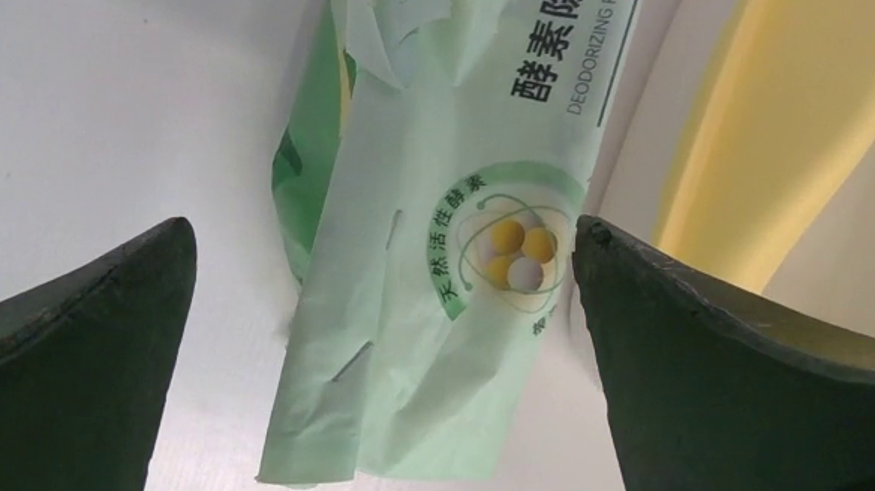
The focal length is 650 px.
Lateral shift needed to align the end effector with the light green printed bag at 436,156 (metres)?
Maybe 0.014 metres right.
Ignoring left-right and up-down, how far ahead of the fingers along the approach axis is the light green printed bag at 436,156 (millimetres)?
25 millimetres more.
